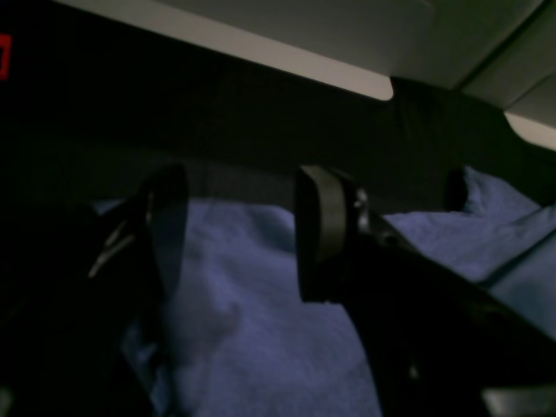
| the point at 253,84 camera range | 376 mm |
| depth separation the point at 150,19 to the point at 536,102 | 177 mm |
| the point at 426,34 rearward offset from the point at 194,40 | 58 mm |
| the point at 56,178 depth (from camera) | 237 mm |
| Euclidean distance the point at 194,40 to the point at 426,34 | 304 mm |
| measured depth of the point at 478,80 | 503 mm |
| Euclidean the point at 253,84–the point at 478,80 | 357 mm |
